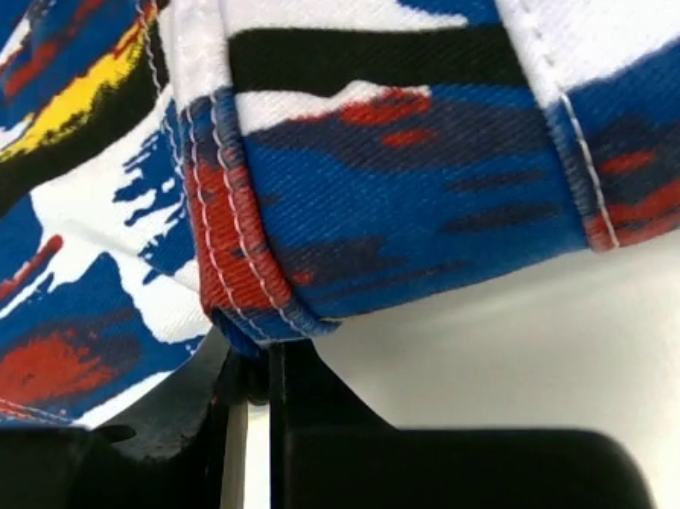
Q: Is it more than 0.05 meters from the camera to the surface at column 216, row 76? (yes/no)
A: yes
Q: Would you say the surface at column 142, row 181 is behind the surface at column 192, row 423, depth-wise, from the camera's view? (yes/no)
A: yes
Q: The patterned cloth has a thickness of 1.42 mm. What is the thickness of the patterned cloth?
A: 1.42 mm
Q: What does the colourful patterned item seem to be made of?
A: Woven fabric
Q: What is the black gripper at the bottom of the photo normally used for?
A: It is used for grasping and holding things.
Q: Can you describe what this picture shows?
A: A black gripper is holding the edge of a piece of stitched fabric with a bold blue, white, red, black and yellow pattern, above a plain white surface.
Q: The stitched hem at pixel column 256, row 281 closer than 0.06 meters to the lens? (yes/no)
A: no
